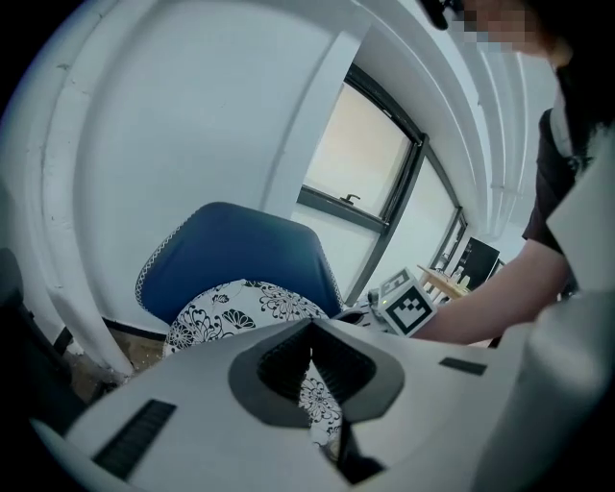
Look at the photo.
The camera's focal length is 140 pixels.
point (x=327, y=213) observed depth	35.6 in
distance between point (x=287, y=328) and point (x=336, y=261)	42.3 in
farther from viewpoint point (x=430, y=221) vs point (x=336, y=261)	point (x=430, y=221)
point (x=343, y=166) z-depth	33.4 in
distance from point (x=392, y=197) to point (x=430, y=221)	35.4 in
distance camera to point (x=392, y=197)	41.6 in
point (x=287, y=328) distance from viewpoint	3.4 in
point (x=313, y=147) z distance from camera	16.2 in
